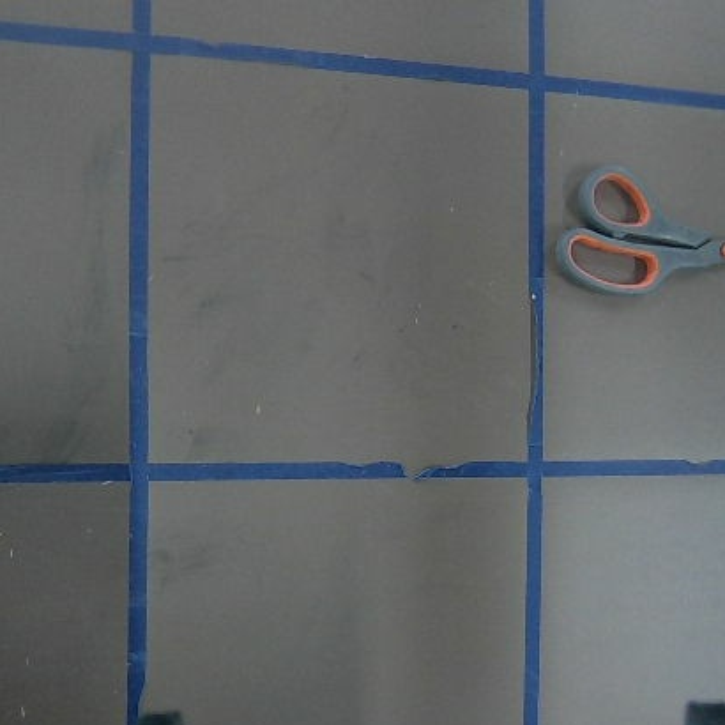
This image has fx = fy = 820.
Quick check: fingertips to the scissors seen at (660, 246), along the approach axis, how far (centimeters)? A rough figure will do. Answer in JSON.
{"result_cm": 38}
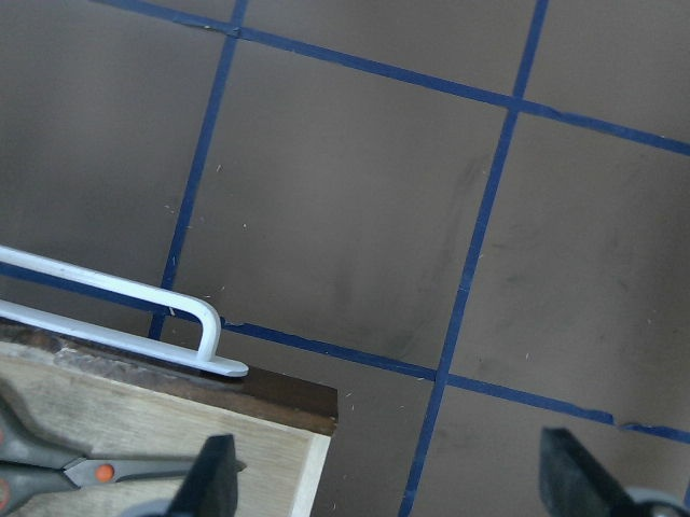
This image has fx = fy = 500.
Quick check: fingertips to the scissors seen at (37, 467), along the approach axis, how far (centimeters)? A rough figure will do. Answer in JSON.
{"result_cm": 13}
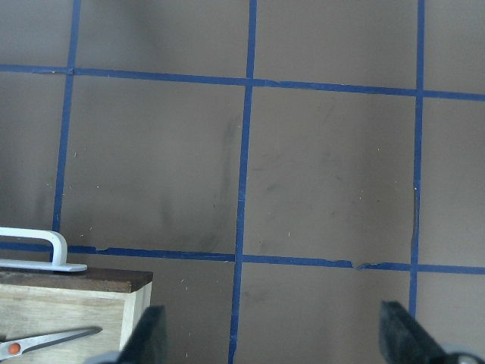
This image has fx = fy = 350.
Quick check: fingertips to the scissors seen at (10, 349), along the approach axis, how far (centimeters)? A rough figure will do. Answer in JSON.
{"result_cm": 16}
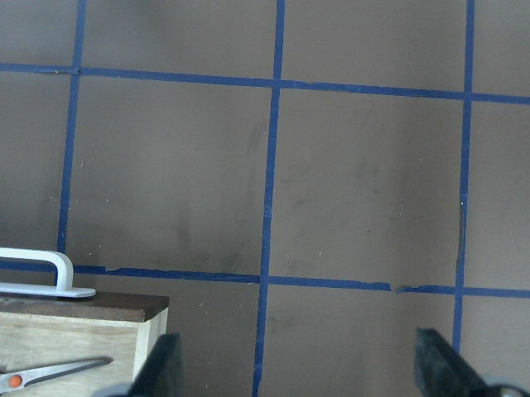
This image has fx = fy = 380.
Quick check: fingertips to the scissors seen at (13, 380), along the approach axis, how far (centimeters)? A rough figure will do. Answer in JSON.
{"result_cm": 16}
